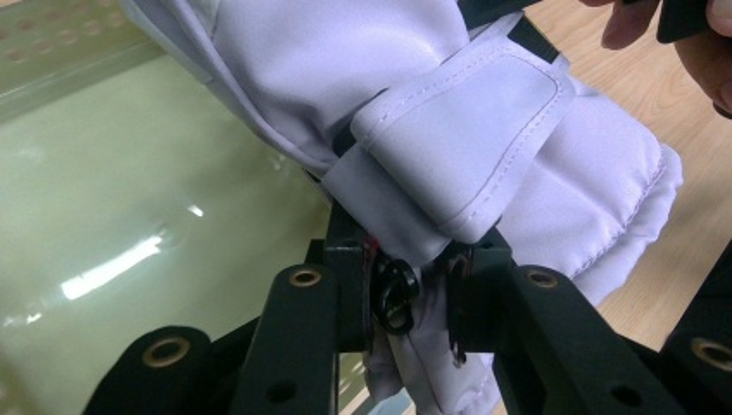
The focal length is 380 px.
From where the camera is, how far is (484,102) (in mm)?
84

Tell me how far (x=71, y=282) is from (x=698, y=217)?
48.0cm

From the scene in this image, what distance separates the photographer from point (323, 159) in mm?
92

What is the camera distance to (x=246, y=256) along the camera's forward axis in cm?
23.1

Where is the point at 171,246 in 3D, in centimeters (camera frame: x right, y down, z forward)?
(-11.6, 2.3, 22.3)

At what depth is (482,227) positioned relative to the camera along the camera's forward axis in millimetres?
76

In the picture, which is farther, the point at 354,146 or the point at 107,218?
the point at 107,218

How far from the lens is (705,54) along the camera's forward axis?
0.472 feet

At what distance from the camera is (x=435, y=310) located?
3.52 inches

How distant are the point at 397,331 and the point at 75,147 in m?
0.24

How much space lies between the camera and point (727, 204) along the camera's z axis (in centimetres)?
34.6

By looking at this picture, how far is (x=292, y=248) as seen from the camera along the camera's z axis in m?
0.24

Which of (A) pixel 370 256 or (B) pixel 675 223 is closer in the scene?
(A) pixel 370 256

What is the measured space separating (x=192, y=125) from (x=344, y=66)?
8.11 inches

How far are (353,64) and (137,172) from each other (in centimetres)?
20.6

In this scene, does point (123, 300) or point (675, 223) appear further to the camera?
point (675, 223)

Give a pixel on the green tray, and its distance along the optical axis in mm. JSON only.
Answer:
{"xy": [121, 260], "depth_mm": 215}

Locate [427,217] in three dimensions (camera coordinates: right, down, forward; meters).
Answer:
(0.013, 0.002, 0.083)
